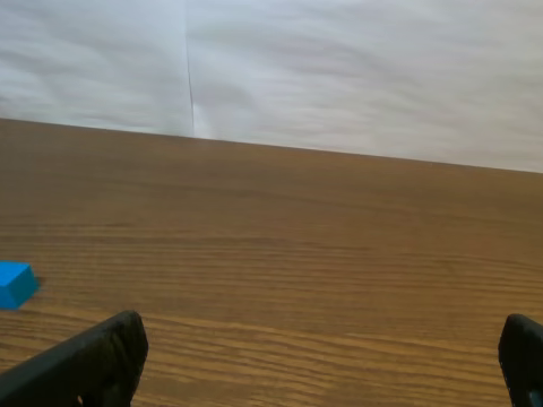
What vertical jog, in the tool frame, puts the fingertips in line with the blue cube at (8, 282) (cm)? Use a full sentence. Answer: The up/down offset of the blue cube at (8, 282) from the tool axis, in the gripper's own frame, is 11.7 cm down.
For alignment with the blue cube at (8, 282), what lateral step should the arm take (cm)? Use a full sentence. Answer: The lateral offset of the blue cube at (8, 282) from the gripper fingertips is 25.3 cm to the left.
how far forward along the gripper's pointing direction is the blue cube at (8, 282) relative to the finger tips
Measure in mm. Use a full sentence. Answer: For the fingertips to be even with the blue cube at (8, 282), the arm must advance 152 mm.
